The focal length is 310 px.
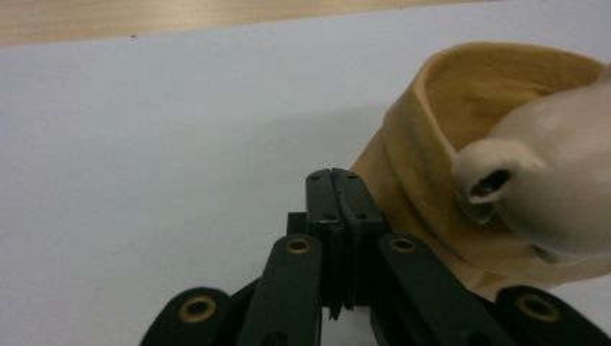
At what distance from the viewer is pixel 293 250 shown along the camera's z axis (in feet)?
0.231

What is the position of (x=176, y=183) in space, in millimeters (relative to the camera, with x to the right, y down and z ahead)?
(-59, 5, 144)

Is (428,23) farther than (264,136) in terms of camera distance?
Yes

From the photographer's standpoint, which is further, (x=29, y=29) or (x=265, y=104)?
(x=29, y=29)

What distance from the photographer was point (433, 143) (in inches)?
2.73

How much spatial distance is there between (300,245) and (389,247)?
2.0 cm

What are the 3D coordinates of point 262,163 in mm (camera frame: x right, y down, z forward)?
(-21, -5, 155)

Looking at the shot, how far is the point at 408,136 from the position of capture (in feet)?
0.247

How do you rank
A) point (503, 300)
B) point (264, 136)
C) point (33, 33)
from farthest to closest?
point (33, 33)
point (264, 136)
point (503, 300)

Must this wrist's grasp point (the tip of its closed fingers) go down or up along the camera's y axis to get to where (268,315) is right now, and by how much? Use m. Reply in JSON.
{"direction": "down", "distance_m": 0.016}

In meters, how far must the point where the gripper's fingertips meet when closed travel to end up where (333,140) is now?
0.061

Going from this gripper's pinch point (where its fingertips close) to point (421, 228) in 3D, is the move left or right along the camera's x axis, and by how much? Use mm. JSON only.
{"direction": "right", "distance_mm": 20}

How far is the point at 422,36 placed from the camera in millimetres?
237

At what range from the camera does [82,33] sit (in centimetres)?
21.5

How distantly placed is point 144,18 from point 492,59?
24.7 centimetres

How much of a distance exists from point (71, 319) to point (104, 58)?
14.6 centimetres

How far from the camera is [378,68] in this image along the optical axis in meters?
0.208

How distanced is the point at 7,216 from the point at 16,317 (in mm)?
42

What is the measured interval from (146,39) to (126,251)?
0.142 m

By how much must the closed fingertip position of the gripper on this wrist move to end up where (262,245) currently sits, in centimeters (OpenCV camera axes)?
(-2.7, 2.3, 1.9)

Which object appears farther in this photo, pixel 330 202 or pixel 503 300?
pixel 330 202

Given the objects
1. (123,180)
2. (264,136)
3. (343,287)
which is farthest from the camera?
(264,136)

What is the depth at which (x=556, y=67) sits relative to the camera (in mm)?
84

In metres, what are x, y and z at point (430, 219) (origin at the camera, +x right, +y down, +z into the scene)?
(0.030, 0.011, 0.074)

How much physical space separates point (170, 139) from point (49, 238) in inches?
2.54

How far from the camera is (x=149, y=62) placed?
18.7cm

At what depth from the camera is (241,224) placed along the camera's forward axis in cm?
13.6
